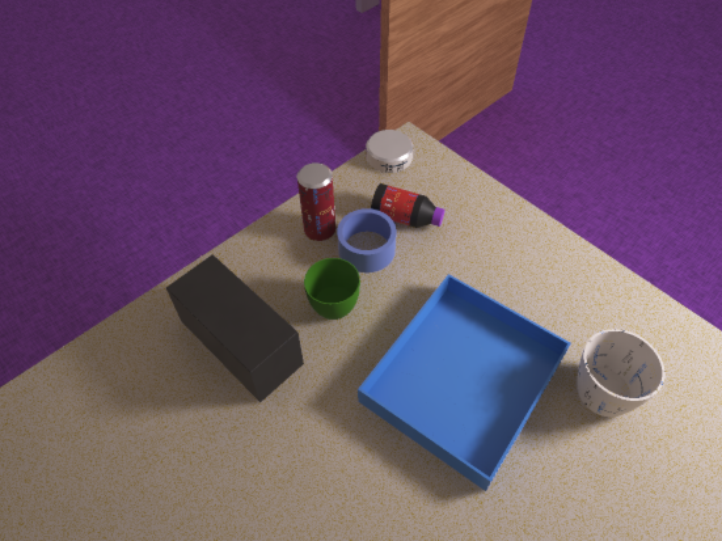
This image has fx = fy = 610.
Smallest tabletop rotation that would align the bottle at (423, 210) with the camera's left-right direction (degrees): 22
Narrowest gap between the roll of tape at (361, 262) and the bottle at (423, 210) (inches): 0.5
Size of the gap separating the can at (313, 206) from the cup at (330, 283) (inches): 3.2
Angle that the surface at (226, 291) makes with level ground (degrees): 0
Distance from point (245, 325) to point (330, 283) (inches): 7.0
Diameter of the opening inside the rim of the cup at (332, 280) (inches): 3.0
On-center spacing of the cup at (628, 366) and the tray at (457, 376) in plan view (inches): 7.5
